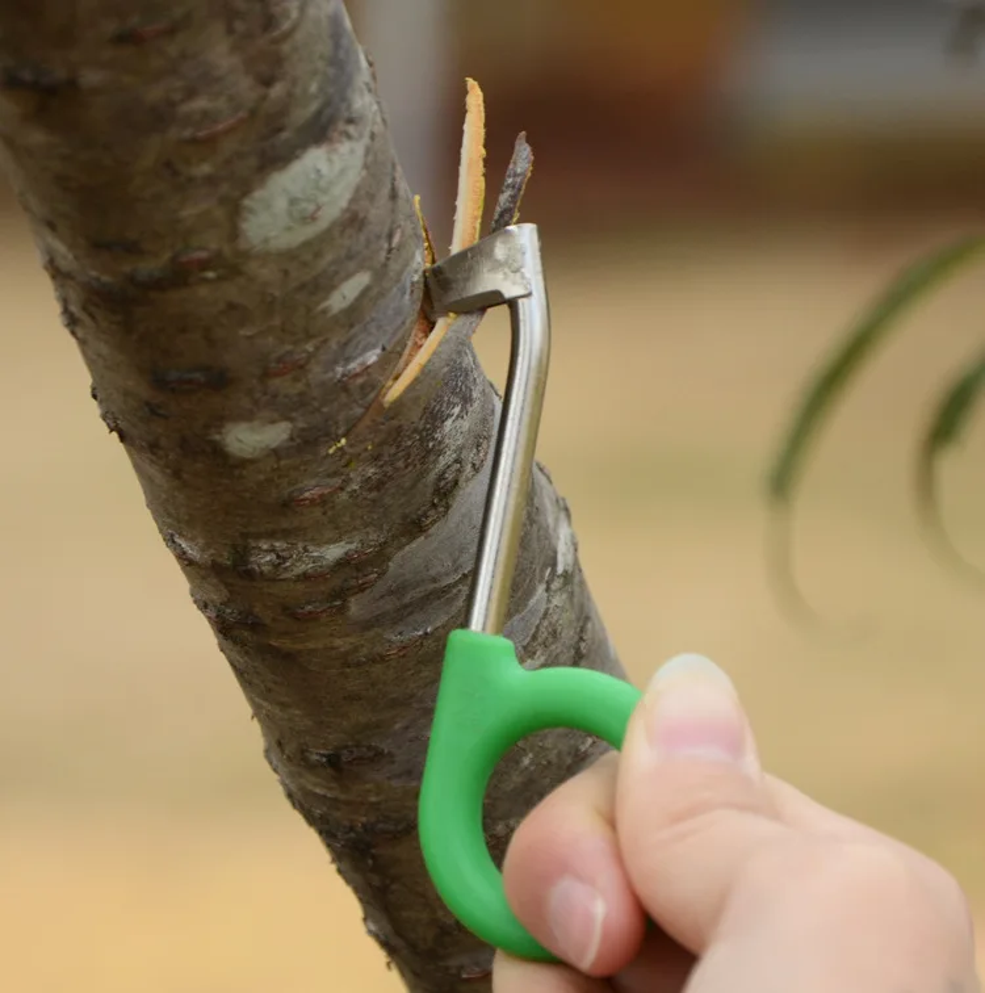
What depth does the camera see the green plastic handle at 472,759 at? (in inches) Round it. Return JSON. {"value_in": 15}
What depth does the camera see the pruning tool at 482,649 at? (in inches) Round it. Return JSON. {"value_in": 15}
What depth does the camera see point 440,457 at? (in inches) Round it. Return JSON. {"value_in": 15}
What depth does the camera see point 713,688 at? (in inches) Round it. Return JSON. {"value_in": 15}
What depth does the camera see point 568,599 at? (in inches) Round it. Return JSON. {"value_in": 17}
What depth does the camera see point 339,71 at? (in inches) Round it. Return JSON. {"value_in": 13}
